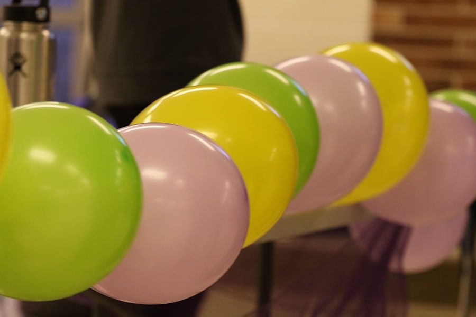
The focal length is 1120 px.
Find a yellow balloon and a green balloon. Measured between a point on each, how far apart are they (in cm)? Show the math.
Yellow balloon: at (240, 142), depth ~ 160.9 cm
Green balloon: at (280, 101), depth ~ 177.3 cm
Gap across the image ~ 9.2 cm
Depth gap = 177.3 - 160.9 = 16.4 cm
Total distance = sqrt(gap across the image**2 + depth gap**2) = sqrt(9.2**2 + 16.4**2) = 18.8 cm
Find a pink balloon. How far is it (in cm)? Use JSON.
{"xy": [181, 216], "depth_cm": 143.1}
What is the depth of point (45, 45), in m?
1.869
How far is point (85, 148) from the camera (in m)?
1.362
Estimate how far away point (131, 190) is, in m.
1.393
